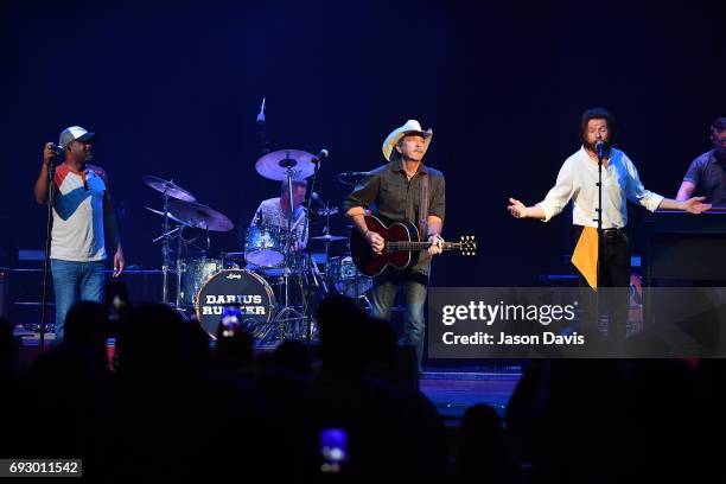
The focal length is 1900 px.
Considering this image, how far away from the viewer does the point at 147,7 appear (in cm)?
2759

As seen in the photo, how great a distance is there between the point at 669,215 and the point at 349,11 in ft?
33.7

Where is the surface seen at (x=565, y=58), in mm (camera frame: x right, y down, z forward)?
(2672, -2422, 25047)

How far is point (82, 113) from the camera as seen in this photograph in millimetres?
28172

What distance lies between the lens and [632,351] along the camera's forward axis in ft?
31.4

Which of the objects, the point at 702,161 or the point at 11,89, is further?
the point at 11,89

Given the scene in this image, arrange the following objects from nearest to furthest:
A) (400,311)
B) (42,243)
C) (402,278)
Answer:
1. (402,278)
2. (400,311)
3. (42,243)

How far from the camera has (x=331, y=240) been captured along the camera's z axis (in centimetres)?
2491

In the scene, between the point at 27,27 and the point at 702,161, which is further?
the point at 27,27

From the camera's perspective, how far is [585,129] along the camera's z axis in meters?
17.9

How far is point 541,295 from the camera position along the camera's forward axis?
66.4ft

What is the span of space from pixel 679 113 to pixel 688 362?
1707 cm

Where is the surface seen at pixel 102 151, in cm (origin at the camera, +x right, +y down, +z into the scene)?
(-392, -137, 2856)

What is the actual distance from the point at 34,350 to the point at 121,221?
10009 mm

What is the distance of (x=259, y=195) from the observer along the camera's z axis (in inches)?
1128

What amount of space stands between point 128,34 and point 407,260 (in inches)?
450

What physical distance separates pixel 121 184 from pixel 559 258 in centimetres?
733

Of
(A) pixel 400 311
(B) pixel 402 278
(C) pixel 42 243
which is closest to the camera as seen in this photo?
(B) pixel 402 278

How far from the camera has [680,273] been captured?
1722cm

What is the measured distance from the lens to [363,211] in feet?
60.3

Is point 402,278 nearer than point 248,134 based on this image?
Yes

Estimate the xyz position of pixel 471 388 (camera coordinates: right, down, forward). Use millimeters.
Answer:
(1024, 1381, 17875)

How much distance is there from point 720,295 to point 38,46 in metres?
13.7
